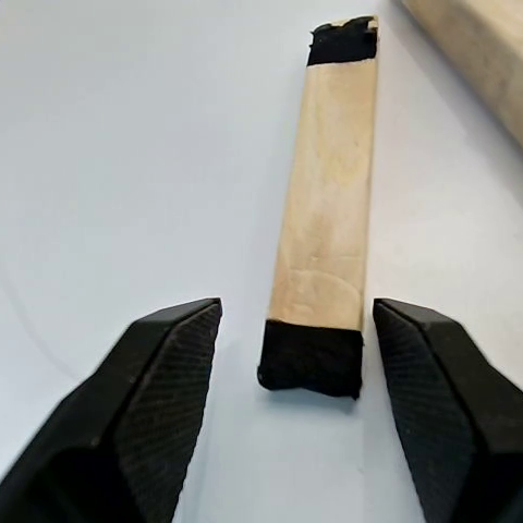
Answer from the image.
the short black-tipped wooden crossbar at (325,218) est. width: 2.7 cm.
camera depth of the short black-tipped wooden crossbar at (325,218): 10.3 cm.
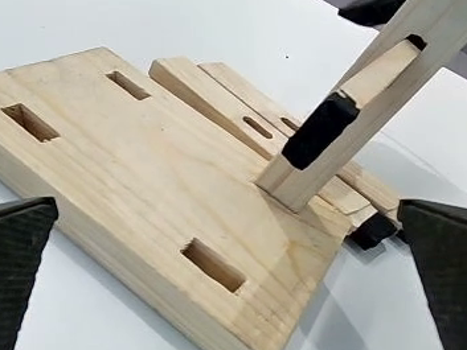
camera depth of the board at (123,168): 23.3 cm.
